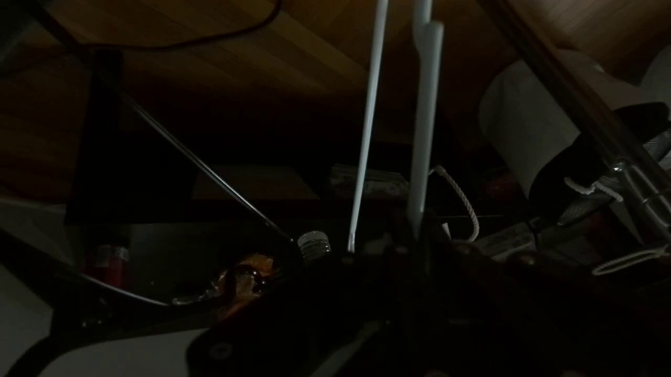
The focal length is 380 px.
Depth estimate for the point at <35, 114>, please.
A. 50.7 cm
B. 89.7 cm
B
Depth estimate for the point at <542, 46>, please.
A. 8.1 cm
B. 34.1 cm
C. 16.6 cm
B
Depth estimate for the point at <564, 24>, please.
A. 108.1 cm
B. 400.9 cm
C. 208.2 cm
A
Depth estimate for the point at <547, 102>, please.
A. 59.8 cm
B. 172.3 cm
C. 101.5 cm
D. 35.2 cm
C
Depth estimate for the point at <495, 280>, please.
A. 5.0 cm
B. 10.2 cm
B
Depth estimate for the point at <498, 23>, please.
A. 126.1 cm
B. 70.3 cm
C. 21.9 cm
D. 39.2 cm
D
